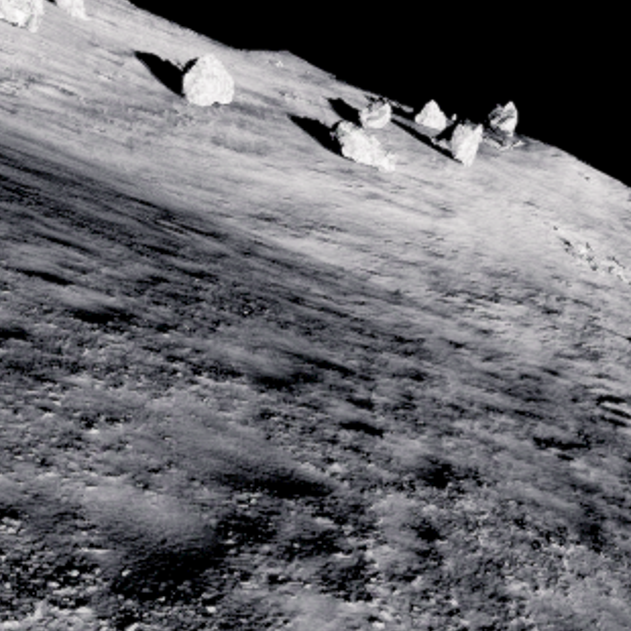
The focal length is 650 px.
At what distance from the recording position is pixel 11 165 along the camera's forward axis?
42.6ft

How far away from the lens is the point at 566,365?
18.4 m

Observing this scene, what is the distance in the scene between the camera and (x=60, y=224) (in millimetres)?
10221

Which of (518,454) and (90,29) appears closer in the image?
(518,454)

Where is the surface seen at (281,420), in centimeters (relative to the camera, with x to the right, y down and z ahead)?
(-36, 110, 665)

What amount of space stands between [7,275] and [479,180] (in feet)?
122

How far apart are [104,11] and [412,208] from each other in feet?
73.5

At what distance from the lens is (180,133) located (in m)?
25.8

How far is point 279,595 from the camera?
3.89 metres

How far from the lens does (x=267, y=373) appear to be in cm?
789

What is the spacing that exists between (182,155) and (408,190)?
42.5 feet

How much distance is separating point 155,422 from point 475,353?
11.3 meters

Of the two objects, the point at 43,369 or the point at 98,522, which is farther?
the point at 43,369

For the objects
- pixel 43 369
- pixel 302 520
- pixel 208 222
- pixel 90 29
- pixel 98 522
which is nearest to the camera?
pixel 98 522

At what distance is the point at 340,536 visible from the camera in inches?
194

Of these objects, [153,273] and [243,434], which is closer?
[243,434]

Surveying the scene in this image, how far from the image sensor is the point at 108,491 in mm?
4126

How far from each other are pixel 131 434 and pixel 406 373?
6.69 metres

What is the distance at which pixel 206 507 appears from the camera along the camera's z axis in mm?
4471

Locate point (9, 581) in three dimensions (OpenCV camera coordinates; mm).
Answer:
(-1507, 1309, 3039)

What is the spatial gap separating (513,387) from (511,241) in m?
20.5

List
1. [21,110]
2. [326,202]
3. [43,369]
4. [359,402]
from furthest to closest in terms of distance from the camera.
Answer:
1. [326,202]
2. [21,110]
3. [359,402]
4. [43,369]

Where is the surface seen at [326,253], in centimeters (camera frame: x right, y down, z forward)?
(29, -173, 1933)
